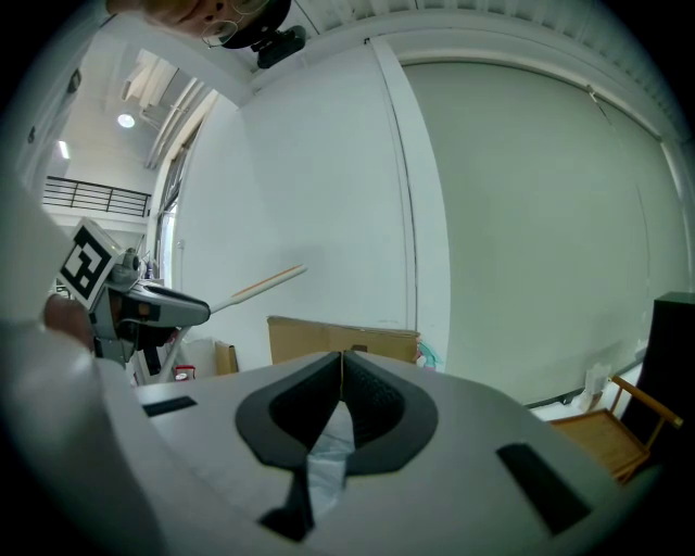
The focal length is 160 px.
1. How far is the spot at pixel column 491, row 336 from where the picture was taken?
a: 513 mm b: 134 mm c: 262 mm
a
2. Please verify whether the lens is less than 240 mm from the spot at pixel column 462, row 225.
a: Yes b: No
b
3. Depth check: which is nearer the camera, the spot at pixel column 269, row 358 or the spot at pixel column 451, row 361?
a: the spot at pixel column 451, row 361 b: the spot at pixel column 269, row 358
a
